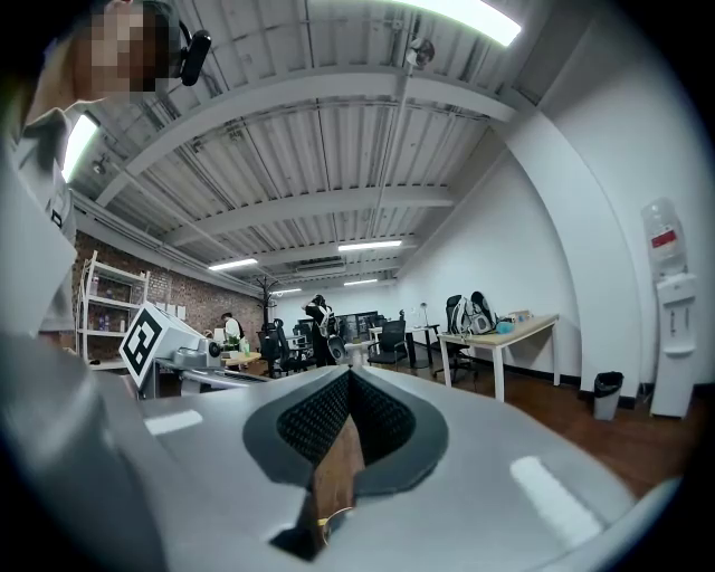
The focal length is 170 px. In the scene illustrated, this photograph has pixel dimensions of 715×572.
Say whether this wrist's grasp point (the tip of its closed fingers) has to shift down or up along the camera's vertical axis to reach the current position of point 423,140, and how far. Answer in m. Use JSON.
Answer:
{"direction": "up", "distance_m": 1.816}

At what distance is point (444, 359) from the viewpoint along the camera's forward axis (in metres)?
1.857

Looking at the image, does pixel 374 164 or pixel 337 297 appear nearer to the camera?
pixel 374 164

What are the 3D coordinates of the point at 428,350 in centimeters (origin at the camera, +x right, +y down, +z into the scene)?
(149.1, 134.1, 305.4)

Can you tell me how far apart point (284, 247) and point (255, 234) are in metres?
0.890

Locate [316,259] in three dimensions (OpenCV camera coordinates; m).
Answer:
(-1.078, -0.678, 4.917)

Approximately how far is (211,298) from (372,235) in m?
4.666

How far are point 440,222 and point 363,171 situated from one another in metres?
1.810

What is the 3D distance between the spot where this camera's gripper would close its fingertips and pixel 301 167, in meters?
2.469

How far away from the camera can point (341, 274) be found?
527.0cm

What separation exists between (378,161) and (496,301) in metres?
2.507

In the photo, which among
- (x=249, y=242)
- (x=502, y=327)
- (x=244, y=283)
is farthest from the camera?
(x=244, y=283)

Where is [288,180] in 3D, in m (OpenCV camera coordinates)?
(-0.900, -1.434, 2.078)

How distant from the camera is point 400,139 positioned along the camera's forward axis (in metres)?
1.631

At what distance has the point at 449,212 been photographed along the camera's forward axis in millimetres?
2621

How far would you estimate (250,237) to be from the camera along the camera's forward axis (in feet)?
10.785

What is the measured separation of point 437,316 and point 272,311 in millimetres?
4991

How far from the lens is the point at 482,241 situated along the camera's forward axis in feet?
6.754

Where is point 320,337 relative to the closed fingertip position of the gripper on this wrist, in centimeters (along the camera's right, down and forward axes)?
(-56.2, 90.2, 269.7)

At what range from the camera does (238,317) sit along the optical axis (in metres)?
4.937

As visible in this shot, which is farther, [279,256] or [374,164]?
[279,256]

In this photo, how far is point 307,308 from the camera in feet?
9.543

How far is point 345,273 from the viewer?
5.188m

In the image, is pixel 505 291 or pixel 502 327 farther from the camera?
pixel 505 291

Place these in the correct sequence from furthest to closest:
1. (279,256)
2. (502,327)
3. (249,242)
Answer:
(279,256)
(249,242)
(502,327)

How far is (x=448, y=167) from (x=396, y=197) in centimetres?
94.5

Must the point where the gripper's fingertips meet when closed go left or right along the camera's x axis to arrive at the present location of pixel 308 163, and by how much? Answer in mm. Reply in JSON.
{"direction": "left", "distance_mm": 560}
